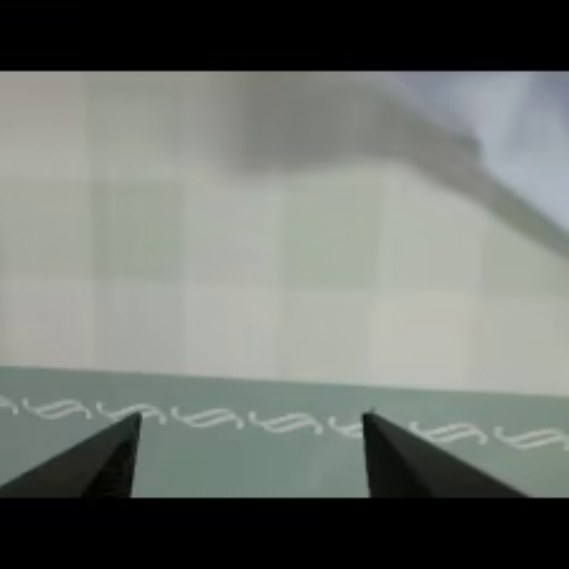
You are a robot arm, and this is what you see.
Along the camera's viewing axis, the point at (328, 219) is 24 cm out.
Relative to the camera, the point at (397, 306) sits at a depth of 25 cm.
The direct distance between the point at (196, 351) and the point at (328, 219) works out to 8 cm.
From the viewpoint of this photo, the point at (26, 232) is 25 cm away.
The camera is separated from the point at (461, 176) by 23 cm.
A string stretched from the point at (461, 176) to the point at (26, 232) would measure 18 cm.
